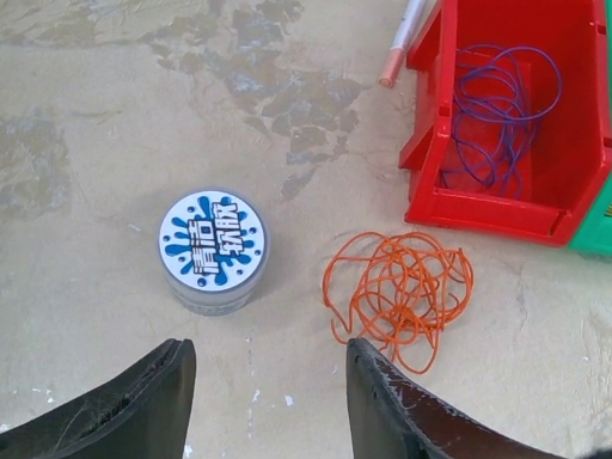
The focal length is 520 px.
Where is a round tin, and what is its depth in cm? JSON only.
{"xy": [212, 237], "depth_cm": 28.8}
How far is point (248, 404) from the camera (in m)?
0.336
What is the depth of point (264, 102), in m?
0.391
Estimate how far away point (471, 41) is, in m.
0.405
